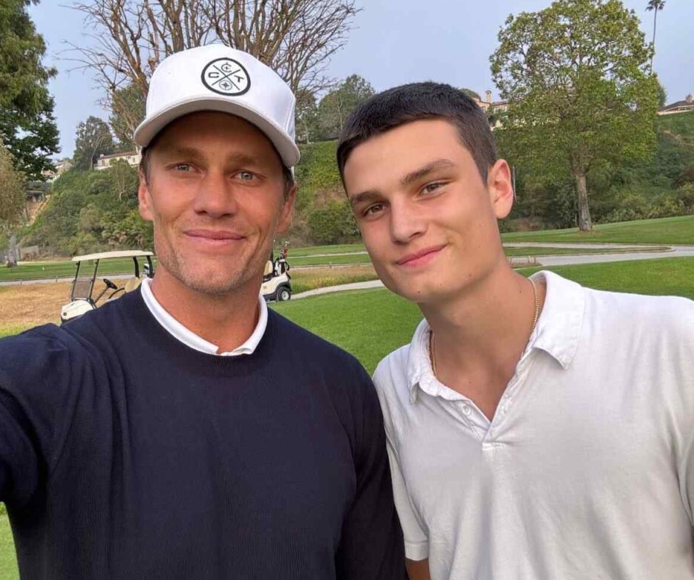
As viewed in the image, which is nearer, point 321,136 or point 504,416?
point 504,416

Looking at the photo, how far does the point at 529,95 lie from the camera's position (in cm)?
2730

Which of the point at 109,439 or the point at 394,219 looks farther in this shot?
the point at 394,219

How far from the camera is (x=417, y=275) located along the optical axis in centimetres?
161

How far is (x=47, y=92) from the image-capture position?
23753 mm

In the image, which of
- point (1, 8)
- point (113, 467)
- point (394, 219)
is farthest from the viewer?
point (1, 8)

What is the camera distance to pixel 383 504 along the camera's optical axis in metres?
1.70

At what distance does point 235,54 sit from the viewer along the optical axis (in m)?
1.73

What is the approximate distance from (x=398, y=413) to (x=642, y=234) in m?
28.1

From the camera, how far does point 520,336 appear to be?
165 cm

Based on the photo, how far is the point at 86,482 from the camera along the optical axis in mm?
1274

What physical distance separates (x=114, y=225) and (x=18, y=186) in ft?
102

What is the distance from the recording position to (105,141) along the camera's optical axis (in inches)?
602

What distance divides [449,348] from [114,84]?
1407cm

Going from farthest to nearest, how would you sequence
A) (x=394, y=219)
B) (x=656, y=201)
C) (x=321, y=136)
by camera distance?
(x=321, y=136) > (x=656, y=201) > (x=394, y=219)

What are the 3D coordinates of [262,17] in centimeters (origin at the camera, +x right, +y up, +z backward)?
(-190, 612, -1403)

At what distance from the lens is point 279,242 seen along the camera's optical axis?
3881cm

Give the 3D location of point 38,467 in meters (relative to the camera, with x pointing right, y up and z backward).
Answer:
(-0.63, -0.36, -1.26)

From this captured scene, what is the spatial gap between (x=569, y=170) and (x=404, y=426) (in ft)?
101

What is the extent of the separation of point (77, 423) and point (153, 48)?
13980mm

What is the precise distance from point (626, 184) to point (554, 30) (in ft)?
71.5

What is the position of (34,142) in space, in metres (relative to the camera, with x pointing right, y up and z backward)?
(-14.72, 6.96, -29.39)

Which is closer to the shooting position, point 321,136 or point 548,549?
point 548,549
